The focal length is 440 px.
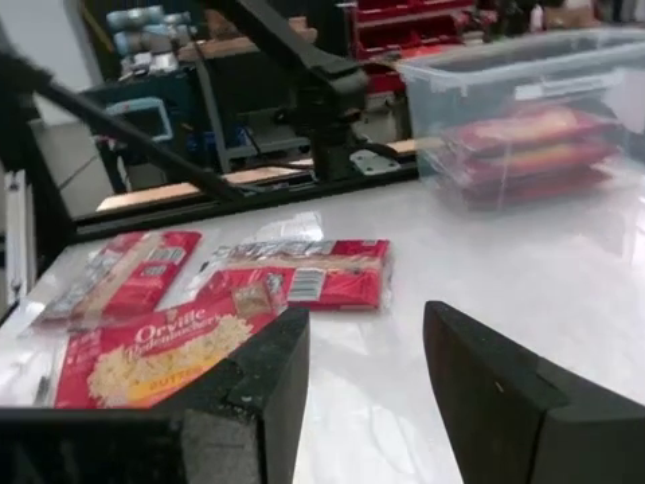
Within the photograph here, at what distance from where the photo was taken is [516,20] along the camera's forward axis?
2.976m

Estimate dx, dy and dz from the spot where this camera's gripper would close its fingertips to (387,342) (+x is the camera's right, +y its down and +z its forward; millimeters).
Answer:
(35, 52, 195)

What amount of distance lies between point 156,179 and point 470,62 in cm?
227.4

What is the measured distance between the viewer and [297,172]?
0.624 metres

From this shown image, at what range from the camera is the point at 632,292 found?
313mm

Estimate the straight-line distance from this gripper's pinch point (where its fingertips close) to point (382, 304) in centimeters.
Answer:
23.7

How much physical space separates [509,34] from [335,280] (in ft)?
10.558

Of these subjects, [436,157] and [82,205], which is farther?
[82,205]

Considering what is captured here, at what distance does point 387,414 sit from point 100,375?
0.193 metres

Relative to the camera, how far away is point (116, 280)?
405mm

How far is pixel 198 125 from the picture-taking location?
2.416 metres

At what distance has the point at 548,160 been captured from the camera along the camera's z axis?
42.5cm

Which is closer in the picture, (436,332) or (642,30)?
(436,332)

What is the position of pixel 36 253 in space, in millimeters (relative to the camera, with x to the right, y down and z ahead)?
(-331, 13, 499)

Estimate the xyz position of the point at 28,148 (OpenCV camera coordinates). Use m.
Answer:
(-0.321, -0.102, 0.471)

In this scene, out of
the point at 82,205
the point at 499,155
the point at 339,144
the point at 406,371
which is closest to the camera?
the point at 406,371

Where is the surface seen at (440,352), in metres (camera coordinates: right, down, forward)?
(0.025, 0.024, 0.093)

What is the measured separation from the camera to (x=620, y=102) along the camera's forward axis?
16.15 inches

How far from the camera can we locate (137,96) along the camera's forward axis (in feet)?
7.139

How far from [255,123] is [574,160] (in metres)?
2.582

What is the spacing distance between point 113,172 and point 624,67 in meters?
2.501

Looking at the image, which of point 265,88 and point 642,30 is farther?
point 265,88

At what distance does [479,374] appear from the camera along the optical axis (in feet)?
0.248

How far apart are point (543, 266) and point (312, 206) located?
0.267 meters

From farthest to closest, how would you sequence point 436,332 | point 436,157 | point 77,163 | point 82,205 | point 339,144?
point 77,163
point 82,205
point 339,144
point 436,157
point 436,332

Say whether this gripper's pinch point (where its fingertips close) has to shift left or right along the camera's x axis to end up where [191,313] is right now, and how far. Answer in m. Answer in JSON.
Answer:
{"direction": "left", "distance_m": 0.112}

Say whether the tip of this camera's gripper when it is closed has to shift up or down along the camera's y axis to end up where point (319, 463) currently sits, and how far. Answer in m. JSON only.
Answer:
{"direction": "down", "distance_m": 0.099}
